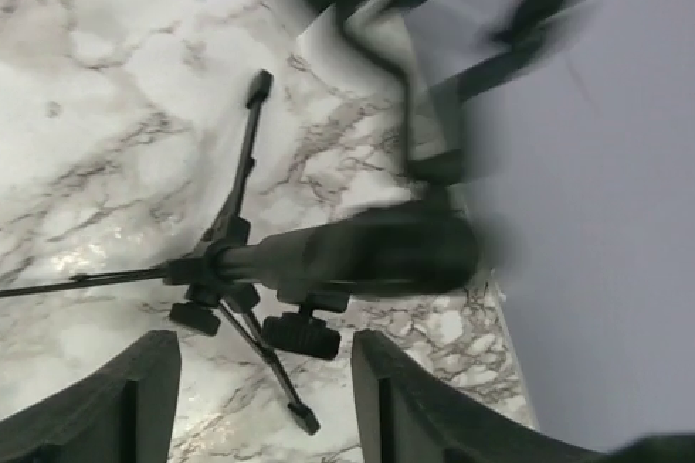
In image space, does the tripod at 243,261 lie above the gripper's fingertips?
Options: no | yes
yes
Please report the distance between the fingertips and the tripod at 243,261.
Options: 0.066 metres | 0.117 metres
0.066 metres
